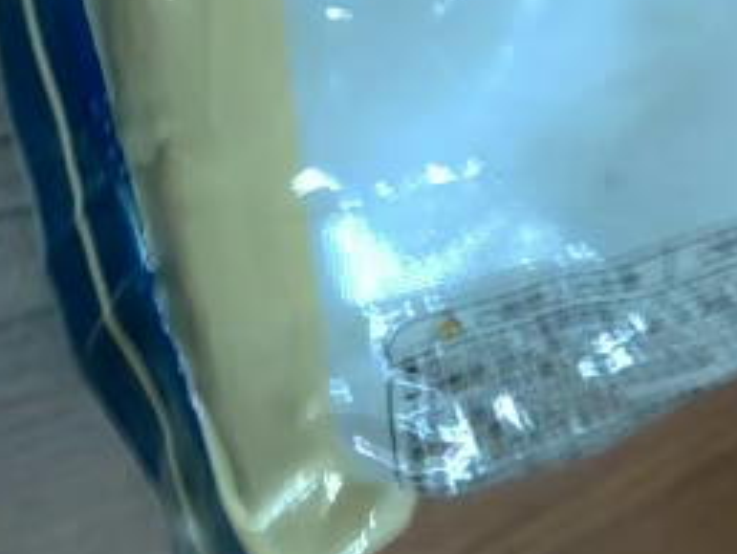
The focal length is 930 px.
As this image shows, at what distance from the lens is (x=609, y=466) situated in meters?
0.208

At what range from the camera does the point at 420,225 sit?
0.090m

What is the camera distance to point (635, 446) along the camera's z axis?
0.682 feet

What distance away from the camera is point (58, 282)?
11.2 centimetres

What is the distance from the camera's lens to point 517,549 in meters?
0.213

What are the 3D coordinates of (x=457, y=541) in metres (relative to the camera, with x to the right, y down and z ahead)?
(0.019, 0.055, 0.199)

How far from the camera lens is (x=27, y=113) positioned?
0.302 ft

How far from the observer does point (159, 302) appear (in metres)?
0.084

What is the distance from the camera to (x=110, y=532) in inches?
5.83

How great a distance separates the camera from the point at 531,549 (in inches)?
8.55
